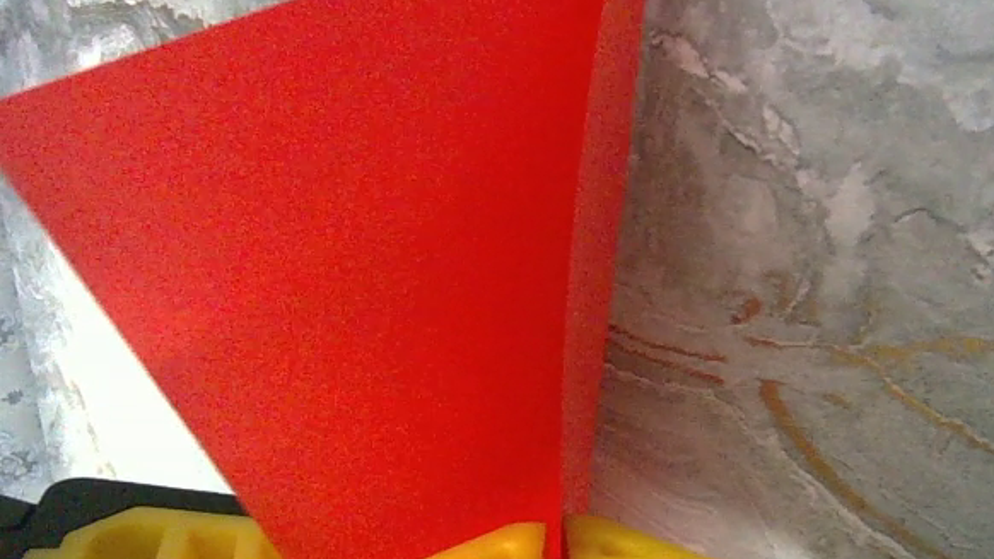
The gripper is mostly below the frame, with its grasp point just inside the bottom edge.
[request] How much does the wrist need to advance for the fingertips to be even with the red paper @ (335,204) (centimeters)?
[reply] 2.3 cm
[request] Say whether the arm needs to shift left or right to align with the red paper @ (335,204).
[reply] Left
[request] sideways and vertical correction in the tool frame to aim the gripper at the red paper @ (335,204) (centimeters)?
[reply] Left: 3.2 cm, up: 4.3 cm
